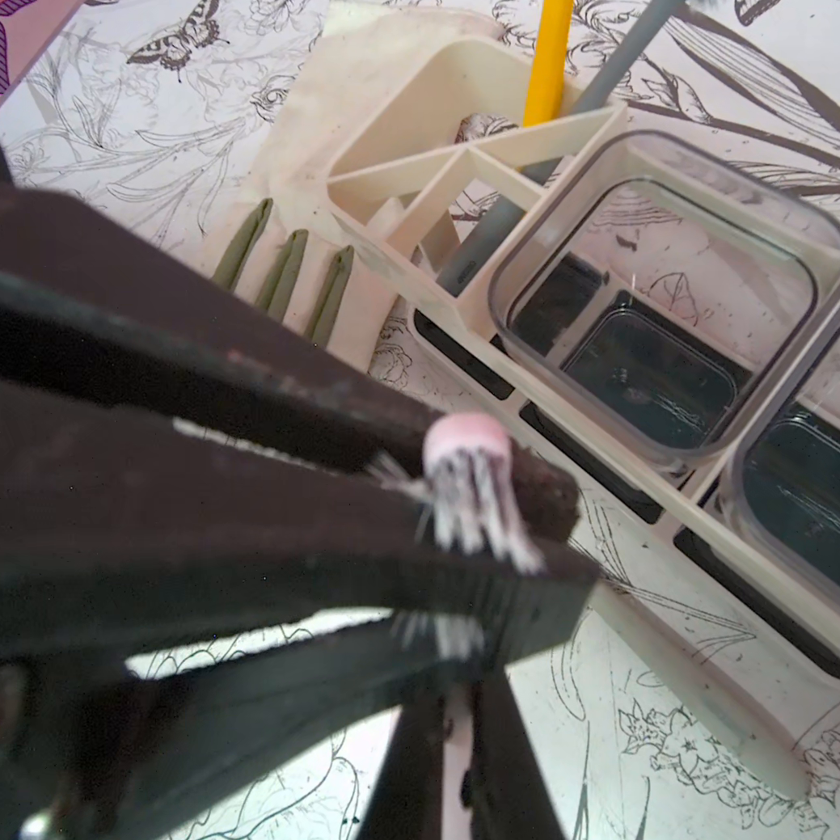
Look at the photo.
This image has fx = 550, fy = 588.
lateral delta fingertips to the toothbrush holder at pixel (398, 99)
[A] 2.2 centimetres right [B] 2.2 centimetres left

[B]

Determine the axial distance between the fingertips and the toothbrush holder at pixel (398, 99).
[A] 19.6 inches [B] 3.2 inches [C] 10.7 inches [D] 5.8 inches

[D]

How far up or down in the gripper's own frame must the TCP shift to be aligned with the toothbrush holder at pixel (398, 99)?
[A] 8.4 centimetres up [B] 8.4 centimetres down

[A]

